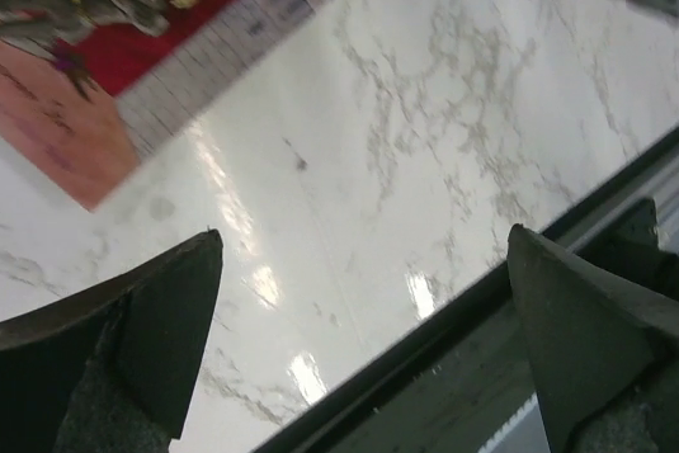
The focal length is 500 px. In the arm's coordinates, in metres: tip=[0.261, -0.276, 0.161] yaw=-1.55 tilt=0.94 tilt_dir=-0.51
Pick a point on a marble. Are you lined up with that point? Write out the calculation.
Marble: pixel (472, 88)
Spot straight below the gripper: (212, 189)
Error right in the image ≈ 0.198 m
Error up in the image ≈ 0.062 m
Image right, in the arm's axes = (cos(yaw), sin(yaw)) = (cos(-1.55), sin(-1.55)) = (0.021, -1.000)
Image up, in the arm's axes = (-sin(yaw), cos(yaw)) = (1.000, 0.021)
Move = error right * image right + error up * image up = 0.198 * (0.021, -1.000) + 0.062 * (1.000, 0.021) = (0.066, -0.197) m
Goal = tip + move = (0.261, -0.276) + (0.066, -0.197) = (0.327, -0.473) m
Length of the move = sqrt(0.066^2 + (-0.197)^2) = 0.208 m
Lined up (within 0.02 m)? 0.208 >= 0.02, so no
